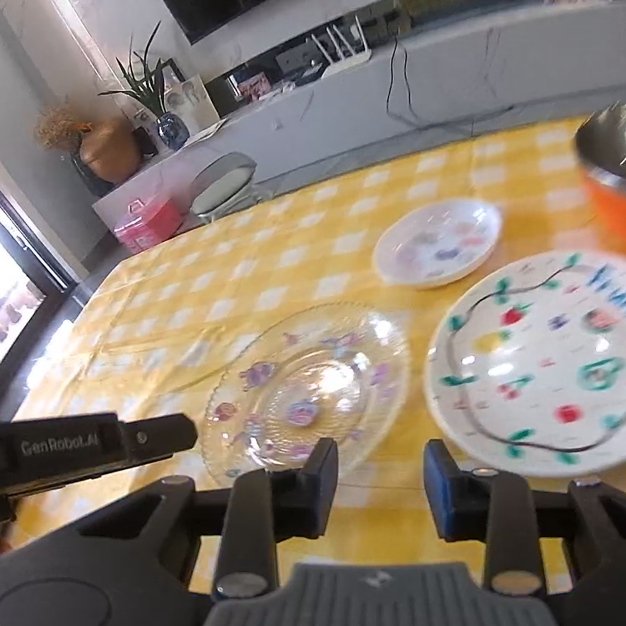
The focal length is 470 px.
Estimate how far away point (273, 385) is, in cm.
30.2
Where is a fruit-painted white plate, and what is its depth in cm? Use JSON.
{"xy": [566, 355], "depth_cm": 21.8}
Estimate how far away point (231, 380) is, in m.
0.327
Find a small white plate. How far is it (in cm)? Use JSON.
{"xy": [438, 240], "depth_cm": 33.1}
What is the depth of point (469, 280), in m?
0.293
